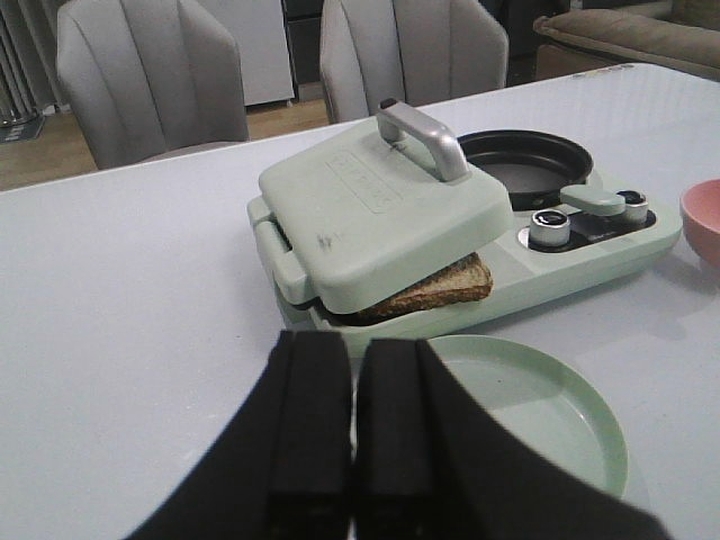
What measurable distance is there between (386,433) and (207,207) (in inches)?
26.43

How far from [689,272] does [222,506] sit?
0.568 m

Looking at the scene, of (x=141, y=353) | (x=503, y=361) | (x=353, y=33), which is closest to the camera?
(x=503, y=361)

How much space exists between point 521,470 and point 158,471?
37.9 centimetres

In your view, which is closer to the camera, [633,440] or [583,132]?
[633,440]

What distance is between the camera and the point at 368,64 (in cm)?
138.0

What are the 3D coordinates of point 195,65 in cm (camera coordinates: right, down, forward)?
(-47.3, -51.8, 159.6)

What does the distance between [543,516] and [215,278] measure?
0.551 meters

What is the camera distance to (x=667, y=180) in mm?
689

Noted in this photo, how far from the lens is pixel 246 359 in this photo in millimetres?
478

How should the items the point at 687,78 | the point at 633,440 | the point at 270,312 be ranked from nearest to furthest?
the point at 633,440 → the point at 270,312 → the point at 687,78

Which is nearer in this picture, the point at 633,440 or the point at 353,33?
the point at 633,440

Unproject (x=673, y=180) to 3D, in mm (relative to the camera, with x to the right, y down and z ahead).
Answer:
(384, -82, 687)

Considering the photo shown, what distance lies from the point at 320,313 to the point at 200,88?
136.8cm

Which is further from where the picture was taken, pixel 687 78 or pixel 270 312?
pixel 687 78

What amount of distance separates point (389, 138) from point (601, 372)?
27.9cm

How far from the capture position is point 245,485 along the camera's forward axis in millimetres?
71

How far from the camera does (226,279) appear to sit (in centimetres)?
58.3

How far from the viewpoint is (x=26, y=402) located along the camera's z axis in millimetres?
456

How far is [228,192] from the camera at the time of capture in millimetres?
756

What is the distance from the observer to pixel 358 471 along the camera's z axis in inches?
3.40

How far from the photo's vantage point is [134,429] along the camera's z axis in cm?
42.4

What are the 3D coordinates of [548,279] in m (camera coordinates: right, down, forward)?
(0.155, 0.027, 0.460)
